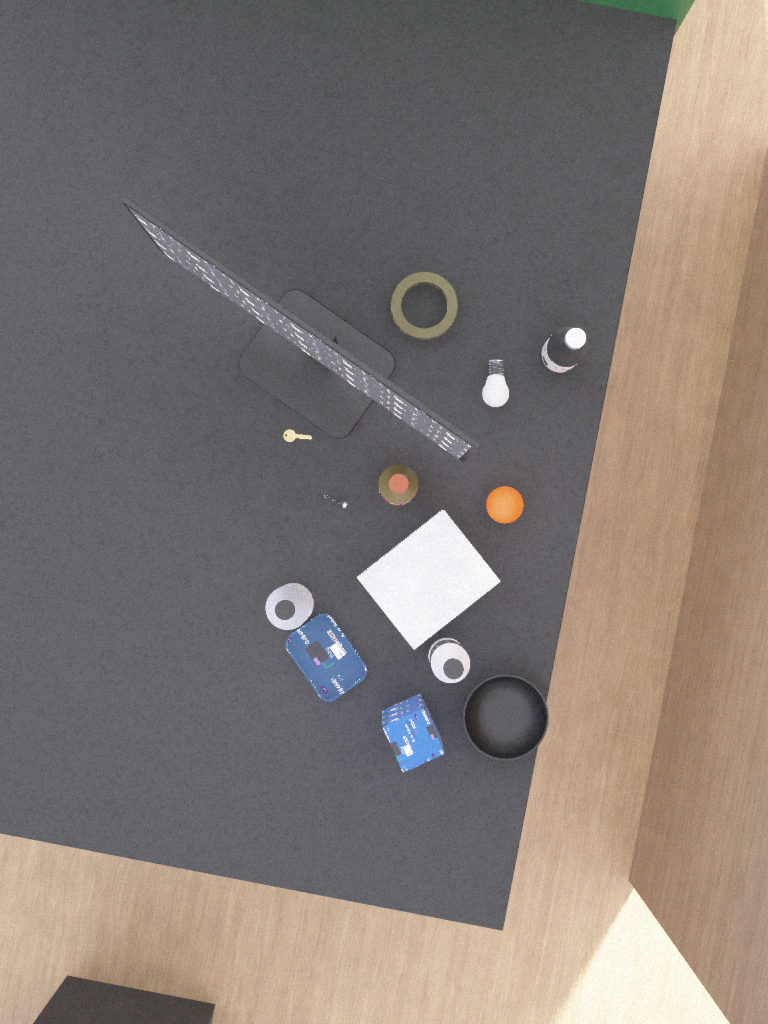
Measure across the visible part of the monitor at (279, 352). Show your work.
Actual size ≈ 16.8 cm
Edges: (257, 384), (316, 300)
Apparent size = √((316 − 257)² + (384 − 300)²) = 103 px
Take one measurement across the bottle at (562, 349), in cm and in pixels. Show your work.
Actual size ≈ 5.7 cm
Edges: (550, 337), (577, 363)
Apparent size = √((577 − 550)² + (363 − 337)²) = 37 px
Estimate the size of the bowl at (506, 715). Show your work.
Actual size ≈ 13.7 cm
Edges: (475, 747), (535, 687)
Apparent size = √((535 − 475)² + (747 − 687)²) = 85 px
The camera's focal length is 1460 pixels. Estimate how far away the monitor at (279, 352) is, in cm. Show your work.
Depth = focal length × actual size ÷ apparent size = 1460 × 16.8 ÷ 103 = 238.1 cm
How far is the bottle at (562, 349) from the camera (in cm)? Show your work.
Depth = focal length × actual size ÷ apparent size = 1460 × 5.7 ÷ 37 = 224.9 cm
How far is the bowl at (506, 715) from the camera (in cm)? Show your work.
Depth = focal length × actual size ÷ apparent size = 1460 × 13.7 ÷ 85 = 235.3 cm
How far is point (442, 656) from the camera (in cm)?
221.2
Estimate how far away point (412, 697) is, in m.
2.366
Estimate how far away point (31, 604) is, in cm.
238.0
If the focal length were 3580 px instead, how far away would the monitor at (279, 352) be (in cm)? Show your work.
Depth = focal length × actual size ÷ apparent size = 3580 × 16.8 ÷ 103 = 583.9 cm
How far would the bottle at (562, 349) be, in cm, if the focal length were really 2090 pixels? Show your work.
Depth = focal length × actual size ÷ apparent size = 2090 × 5.7 ÷ 37 = 322.0 cm
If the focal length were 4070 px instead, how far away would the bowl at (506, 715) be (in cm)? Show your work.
Depth = focal length × actual size ÷ apparent size = 4070 × 13.7 ÷ 85 = 656.0 cm
